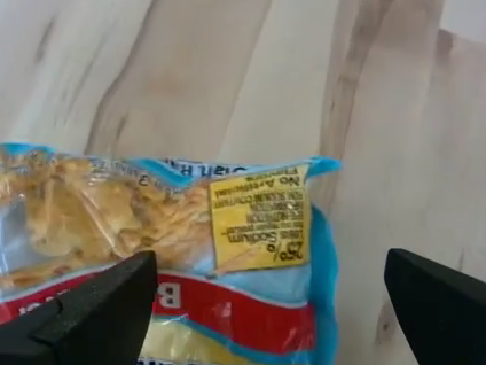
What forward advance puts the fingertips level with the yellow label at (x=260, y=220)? ~0.5 inches
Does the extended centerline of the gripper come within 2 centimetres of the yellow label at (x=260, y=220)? Yes
